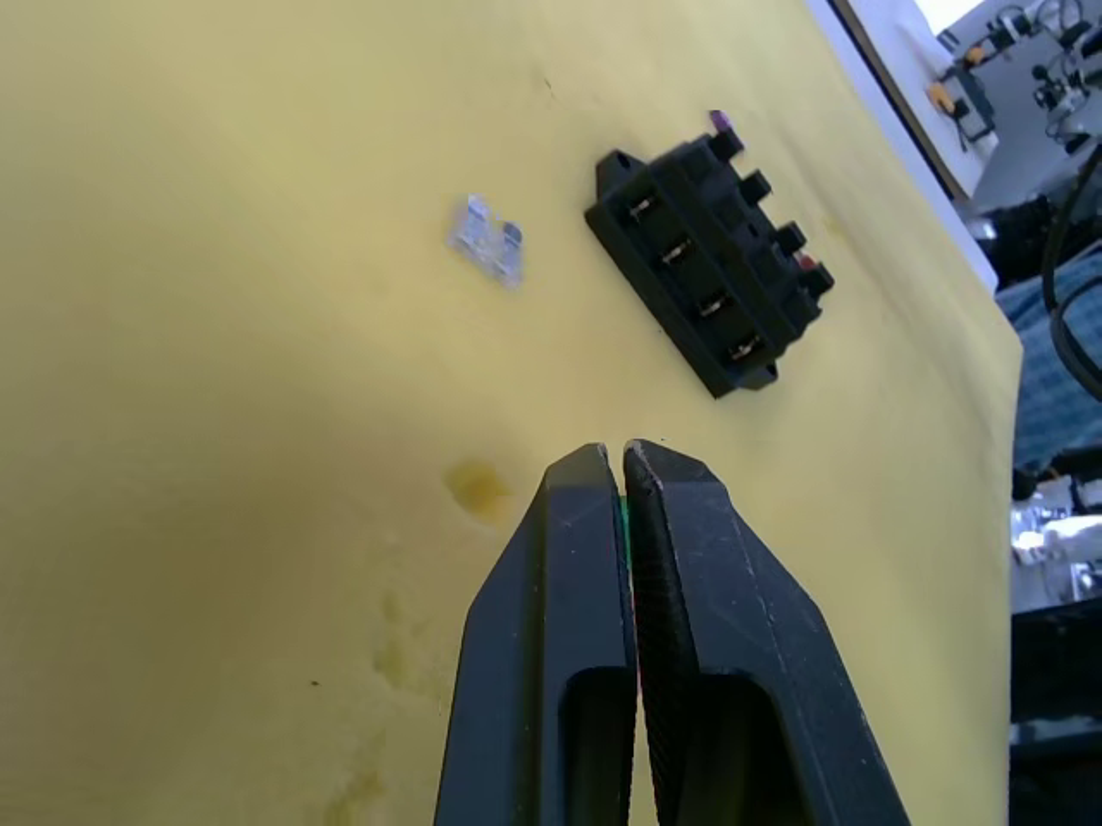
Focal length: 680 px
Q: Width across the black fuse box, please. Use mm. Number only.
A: 61
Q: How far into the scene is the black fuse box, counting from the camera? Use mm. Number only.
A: 178
